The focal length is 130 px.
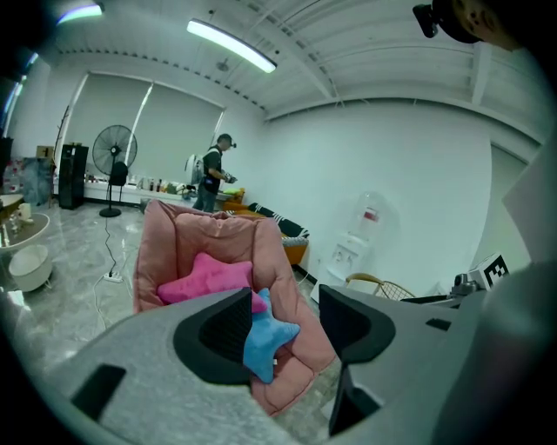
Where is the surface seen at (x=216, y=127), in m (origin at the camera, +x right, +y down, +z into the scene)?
(-1.538, -2.247, 2.447)

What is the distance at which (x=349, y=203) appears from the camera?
1481 mm

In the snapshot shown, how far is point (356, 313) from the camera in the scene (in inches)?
2.12

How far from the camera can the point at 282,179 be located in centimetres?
233.7

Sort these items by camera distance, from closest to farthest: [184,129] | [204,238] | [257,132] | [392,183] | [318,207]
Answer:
[204,238] → [392,183] → [318,207] → [184,129] → [257,132]

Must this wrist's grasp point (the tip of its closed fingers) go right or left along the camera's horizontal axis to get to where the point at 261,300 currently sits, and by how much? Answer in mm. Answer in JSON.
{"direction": "left", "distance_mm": 87}

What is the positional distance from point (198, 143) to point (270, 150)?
1.644 metres

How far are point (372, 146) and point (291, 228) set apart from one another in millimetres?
1560

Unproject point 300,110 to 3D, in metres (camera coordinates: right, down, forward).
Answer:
(0.362, -2.327, 2.190)

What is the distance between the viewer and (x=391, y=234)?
113.0 centimetres

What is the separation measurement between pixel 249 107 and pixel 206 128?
117.0 cm

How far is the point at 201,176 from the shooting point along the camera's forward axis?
157.5 centimetres

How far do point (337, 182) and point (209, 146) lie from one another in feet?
9.480

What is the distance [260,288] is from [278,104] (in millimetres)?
3552

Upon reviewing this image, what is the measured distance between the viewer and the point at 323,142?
1.791 metres

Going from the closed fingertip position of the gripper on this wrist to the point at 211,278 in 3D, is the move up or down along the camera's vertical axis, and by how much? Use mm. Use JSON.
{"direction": "down", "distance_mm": 120}

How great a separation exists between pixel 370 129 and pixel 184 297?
2256 mm

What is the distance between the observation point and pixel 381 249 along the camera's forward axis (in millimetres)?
1183

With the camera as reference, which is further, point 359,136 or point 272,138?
point 272,138

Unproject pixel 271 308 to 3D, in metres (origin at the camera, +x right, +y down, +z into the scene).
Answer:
(-0.048, 0.347, 0.483)

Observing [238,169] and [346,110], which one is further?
[238,169]

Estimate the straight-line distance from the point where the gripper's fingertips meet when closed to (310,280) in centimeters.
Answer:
183.6

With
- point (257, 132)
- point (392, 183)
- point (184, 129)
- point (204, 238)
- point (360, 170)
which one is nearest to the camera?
point (204, 238)

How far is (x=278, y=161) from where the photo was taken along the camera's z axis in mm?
2466

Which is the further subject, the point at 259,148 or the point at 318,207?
the point at 259,148

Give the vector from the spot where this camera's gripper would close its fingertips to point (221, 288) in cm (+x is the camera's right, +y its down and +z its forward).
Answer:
(-19.6, 14.3, 25.0)

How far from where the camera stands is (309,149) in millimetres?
1969
